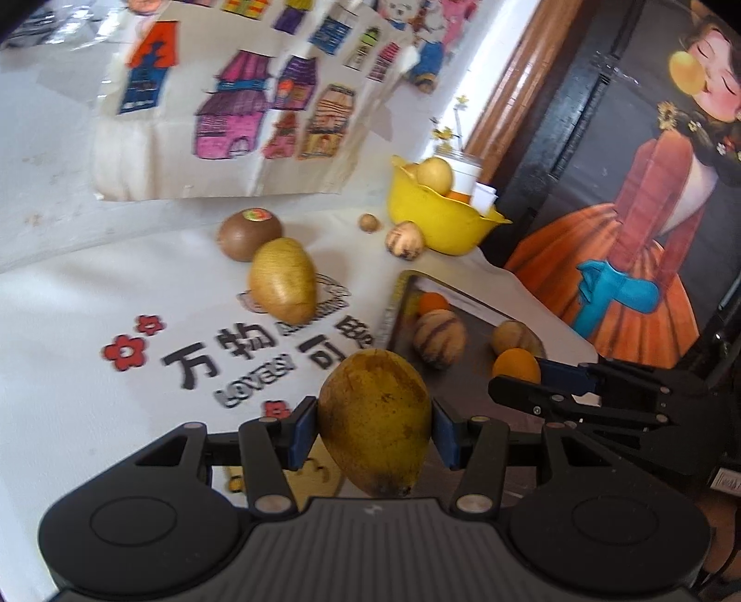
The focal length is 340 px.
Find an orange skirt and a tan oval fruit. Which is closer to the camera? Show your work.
Orange skirt: at (653, 266), depth: about 65.8 cm
Tan oval fruit: at (284, 280), depth: about 24.1 cm
Depths: 24.1 < 65.8
Closer: tan oval fruit
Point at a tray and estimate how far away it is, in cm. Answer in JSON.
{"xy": [394, 306], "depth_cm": 33.5}
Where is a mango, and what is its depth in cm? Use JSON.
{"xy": [375, 426], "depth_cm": 12.5}
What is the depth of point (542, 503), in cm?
5.5
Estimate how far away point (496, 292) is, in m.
0.525
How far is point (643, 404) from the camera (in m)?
0.165
